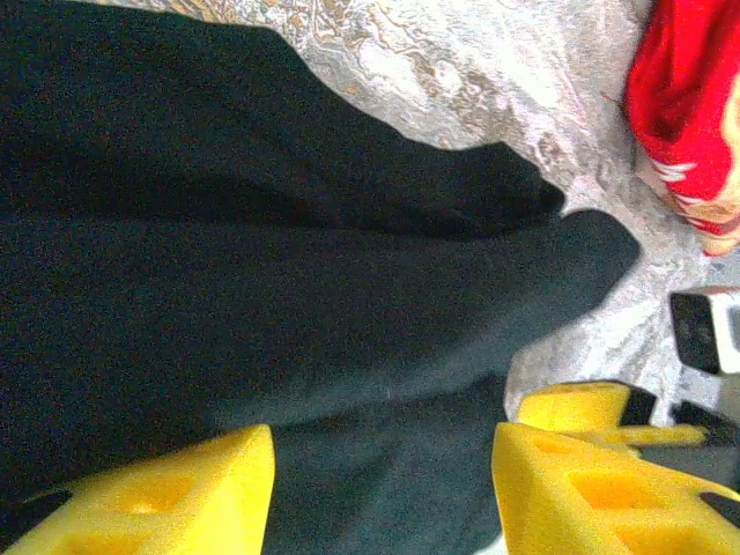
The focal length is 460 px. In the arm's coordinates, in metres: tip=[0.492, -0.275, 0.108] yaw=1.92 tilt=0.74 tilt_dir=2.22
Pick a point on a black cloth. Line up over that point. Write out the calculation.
Black cloth: at (153, 156)
Spot straight below the gripper: (226, 339)
Error right in the image ≈ -0.019 m
Error up in the image ≈ 0.059 m
Image right, in the arm's axes = (cos(yaw), sin(yaw)) = (cos(1.92), sin(1.92)) = (-0.342, 0.940)
Image up, in the arm's axes = (-sin(yaw), cos(yaw)) = (-0.940, -0.342)
Move = error right × image right + error up × image up = -0.019 × (-0.342, 0.940) + 0.059 × (-0.940, -0.342) = (-0.049, -0.038) m
Target = tip + move = (0.492, -0.275) + (-0.049, -0.038) = (0.443, -0.313) m
Distance to move = √((-0.049)² + (-0.038)²) = 0.062 m
Lined up before moving (within 0.02 m)? 0.062 ≥ 0.02, so no
